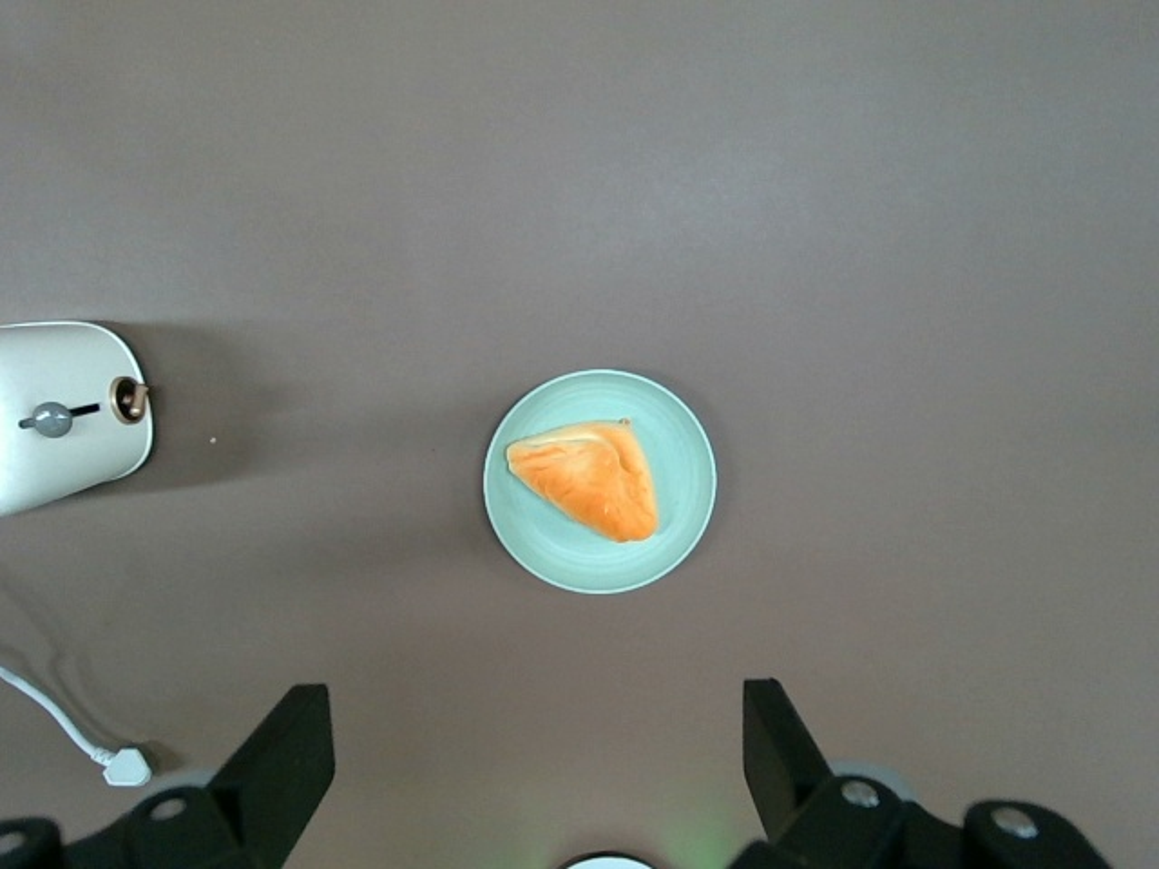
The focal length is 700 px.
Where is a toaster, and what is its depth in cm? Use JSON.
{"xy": [71, 391], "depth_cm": 50.6}
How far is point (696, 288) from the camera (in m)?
0.593
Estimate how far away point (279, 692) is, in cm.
66.2
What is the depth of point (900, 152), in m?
0.573
